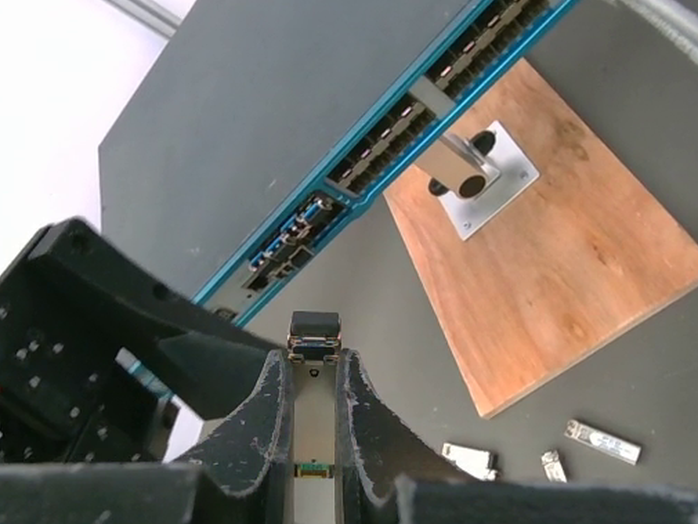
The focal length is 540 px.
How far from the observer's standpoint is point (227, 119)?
1.179 feet

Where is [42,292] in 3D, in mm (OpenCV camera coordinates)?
(-102, 10, 176)

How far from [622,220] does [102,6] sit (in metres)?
0.77

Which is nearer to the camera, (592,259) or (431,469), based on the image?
(431,469)

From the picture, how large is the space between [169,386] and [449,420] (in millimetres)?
365

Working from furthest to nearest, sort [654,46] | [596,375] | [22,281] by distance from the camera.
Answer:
[654,46] > [596,375] > [22,281]

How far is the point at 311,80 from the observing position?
0.30 metres

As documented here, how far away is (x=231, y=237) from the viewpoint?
30.9cm

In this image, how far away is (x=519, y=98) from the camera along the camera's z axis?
584 millimetres

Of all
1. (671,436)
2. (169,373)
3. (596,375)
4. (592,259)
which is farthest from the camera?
(592,259)

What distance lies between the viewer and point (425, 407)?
54.6 centimetres

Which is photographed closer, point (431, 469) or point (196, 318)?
point (431, 469)

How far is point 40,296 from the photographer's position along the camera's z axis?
17.5 cm

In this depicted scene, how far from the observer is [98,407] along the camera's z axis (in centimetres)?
18.3

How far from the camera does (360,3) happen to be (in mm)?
292

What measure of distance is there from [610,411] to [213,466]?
0.42 metres

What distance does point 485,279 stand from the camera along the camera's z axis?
1.757 ft

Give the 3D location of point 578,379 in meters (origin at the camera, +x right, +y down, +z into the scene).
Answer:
(0.188, 0.097, 0.443)

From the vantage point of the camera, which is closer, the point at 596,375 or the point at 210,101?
the point at 210,101

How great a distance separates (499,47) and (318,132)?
0.10 meters

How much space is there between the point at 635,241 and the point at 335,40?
0.973 ft

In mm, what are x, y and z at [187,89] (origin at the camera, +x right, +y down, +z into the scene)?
(-126, -135, 424)

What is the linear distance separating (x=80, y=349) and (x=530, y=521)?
0.18 m
